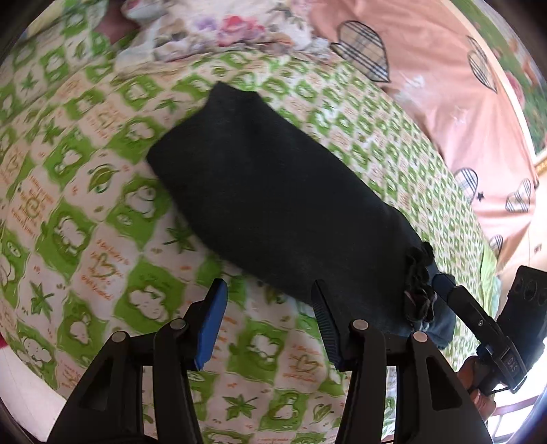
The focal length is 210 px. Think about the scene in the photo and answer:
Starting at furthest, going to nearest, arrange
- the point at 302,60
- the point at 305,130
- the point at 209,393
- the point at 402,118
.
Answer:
the point at 402,118, the point at 302,60, the point at 305,130, the point at 209,393

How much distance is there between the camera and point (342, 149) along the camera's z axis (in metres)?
0.255

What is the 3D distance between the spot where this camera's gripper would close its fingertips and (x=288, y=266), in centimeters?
1.8

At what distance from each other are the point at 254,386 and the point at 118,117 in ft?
0.762

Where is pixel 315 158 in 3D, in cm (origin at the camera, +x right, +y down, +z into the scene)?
(4.0, -6.0, 16.9)

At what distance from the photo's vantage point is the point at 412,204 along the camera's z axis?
316mm

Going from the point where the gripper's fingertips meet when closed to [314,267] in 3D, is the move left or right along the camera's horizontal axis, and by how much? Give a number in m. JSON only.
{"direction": "right", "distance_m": 0.033}

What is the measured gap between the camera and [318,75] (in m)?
0.285

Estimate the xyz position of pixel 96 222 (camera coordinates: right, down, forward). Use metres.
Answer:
(-0.109, -0.004, 0.101)

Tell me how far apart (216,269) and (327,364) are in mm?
114

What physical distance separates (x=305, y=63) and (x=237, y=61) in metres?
0.146

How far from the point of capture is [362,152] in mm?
279

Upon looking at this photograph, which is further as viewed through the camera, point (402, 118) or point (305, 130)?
point (402, 118)

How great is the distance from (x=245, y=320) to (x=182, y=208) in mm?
83

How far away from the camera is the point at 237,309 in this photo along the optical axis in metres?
0.129

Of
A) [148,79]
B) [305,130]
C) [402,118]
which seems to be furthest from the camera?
[402,118]

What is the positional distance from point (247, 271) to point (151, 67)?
0.727 feet

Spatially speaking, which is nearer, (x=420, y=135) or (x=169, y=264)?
(x=169, y=264)

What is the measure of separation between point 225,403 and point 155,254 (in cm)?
11.0

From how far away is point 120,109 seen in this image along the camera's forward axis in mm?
125

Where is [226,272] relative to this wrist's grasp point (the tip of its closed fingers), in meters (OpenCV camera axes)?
(-0.028, -0.007, 0.005)

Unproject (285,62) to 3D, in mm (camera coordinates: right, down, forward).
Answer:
(27, -265, 257)

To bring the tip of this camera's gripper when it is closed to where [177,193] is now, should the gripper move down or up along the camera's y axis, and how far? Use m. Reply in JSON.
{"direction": "up", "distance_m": 0.058}

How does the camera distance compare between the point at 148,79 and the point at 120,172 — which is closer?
the point at 120,172

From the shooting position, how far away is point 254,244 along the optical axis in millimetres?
132

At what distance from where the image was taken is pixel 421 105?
349 mm

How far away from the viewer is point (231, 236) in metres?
0.128
